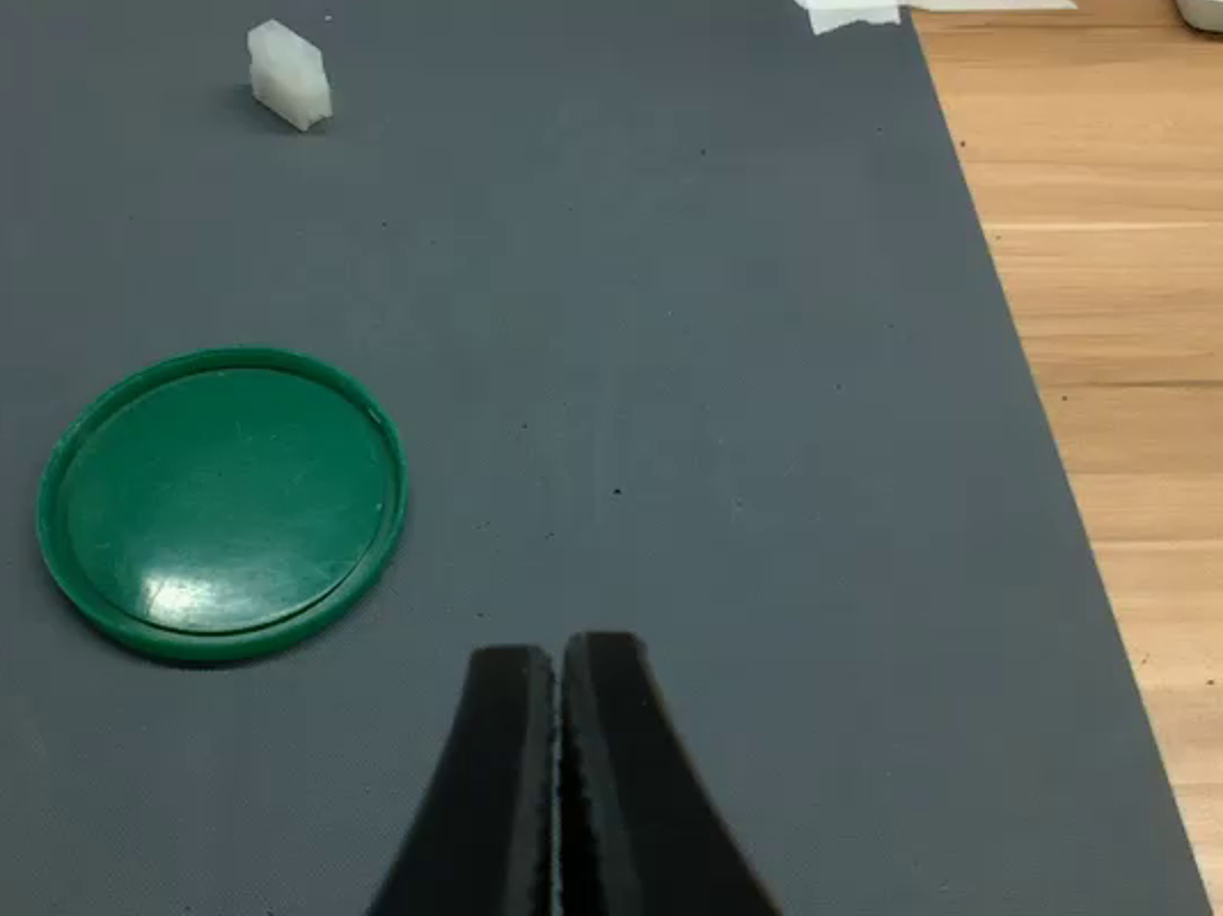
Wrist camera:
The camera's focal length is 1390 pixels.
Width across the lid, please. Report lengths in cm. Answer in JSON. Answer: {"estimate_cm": 8.5}
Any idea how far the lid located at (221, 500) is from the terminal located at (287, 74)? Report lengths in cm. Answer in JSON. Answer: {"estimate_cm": 14.8}
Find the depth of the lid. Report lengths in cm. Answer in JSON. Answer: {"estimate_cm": 32.9}
